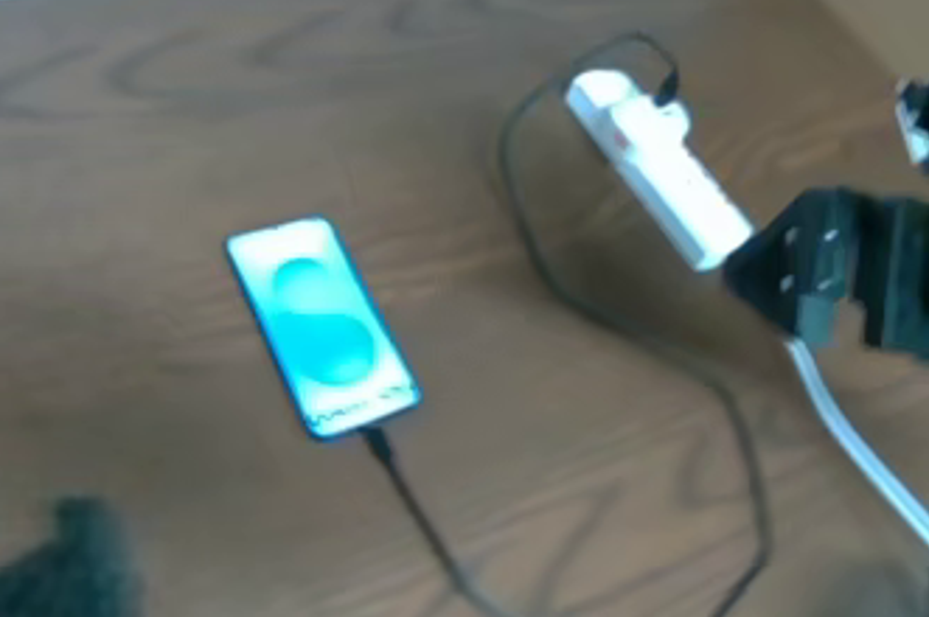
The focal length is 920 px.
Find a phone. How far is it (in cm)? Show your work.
Position in the image: (335, 349)
Opposite edges: (270, 346), (369, 299)
Apparent size = sqrt((369 - 270)**2 + (346 - 299)**2) = 110 px
Physical size ~ 7.2 cm
Distance from the camera = focal length * physical size / apparent size = 920 * 7.2 / 110 = 60.2 cm
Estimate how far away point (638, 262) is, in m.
0.73
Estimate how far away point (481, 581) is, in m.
0.54
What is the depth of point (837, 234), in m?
0.37
